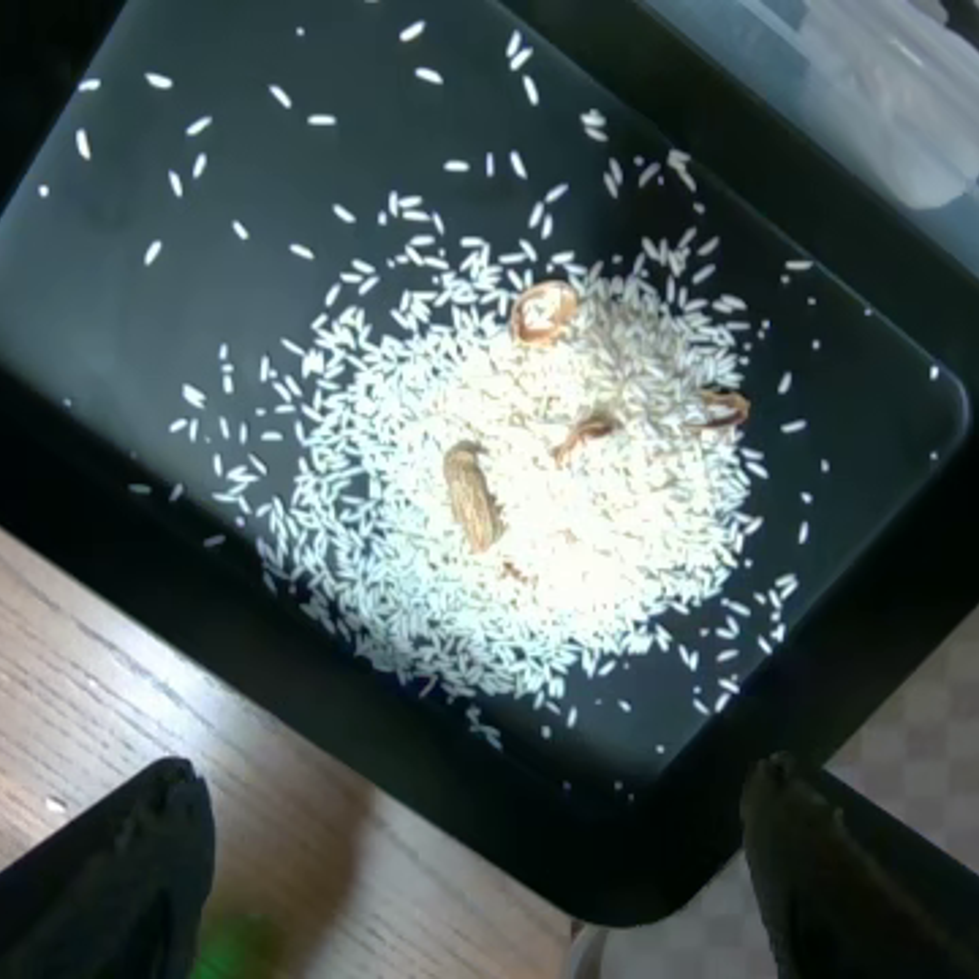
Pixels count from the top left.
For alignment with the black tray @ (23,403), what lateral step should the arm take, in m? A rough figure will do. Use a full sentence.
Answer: To line the gripper up with the black tray @ (23,403), it needs to move 0.13 metres left.
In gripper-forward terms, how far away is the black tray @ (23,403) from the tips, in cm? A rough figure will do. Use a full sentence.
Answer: The black tray @ (23,403) lies ahead of the gripper tips, along the gripper axis, by 17 centimetres.
